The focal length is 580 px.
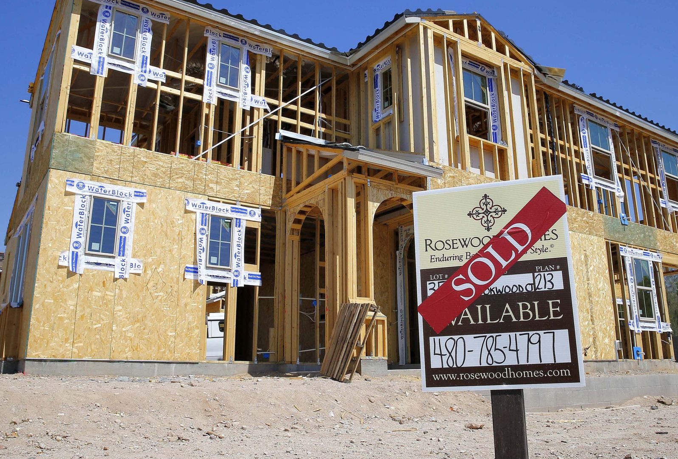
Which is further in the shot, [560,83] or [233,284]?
[560,83]

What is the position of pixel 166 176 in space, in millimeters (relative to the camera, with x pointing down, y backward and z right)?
(-1379, -15186, -4449)

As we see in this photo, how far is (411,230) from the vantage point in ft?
60.7

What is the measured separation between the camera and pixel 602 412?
1251cm

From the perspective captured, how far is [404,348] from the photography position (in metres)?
18.6

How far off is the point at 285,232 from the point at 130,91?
220 inches

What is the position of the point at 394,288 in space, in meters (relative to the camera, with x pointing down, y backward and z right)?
(1.89, -18.89, 1.80)

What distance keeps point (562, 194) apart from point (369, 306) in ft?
32.9

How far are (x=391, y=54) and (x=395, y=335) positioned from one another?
8.97 meters

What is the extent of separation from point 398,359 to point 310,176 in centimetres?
700

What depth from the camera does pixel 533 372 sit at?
3.21 metres

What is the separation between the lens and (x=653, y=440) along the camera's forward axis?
28.1 ft

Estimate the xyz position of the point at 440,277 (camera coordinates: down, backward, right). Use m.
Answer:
(0.29, -3.50, 0.61)

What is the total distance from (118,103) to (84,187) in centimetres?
674

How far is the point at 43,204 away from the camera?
13.8 m

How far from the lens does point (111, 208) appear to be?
1430cm

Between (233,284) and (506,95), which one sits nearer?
(233,284)

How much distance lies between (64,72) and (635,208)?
21641 millimetres

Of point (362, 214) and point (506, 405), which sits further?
point (362, 214)

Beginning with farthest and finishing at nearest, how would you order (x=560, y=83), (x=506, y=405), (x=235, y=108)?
1. (x=560, y=83)
2. (x=235, y=108)
3. (x=506, y=405)

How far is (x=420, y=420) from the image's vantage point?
11003 millimetres

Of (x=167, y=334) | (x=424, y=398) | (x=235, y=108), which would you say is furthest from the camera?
(x=235, y=108)

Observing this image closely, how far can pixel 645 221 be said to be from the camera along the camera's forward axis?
79.9 feet
